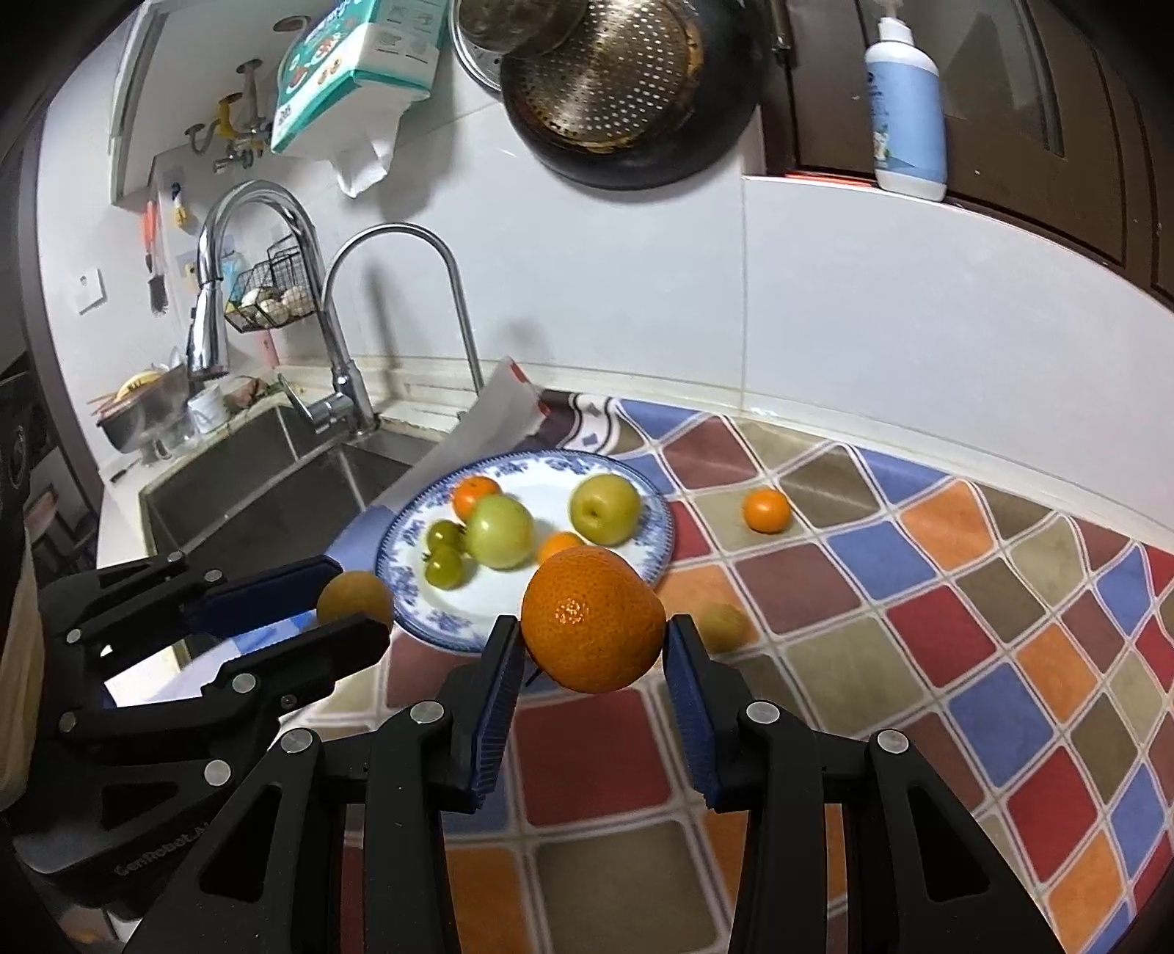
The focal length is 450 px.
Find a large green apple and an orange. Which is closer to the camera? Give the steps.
Large green apple: pixel (605, 505), depth ≈ 29.4 cm
Orange: pixel (593, 621), depth ≈ 10.5 cm
Comparison: 10.5 < 29.4
Answer: orange
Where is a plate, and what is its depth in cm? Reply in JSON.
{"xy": [458, 617], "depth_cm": 26.9}
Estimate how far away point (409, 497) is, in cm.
37.3
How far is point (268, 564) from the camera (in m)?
0.383
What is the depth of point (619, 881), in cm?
14.4
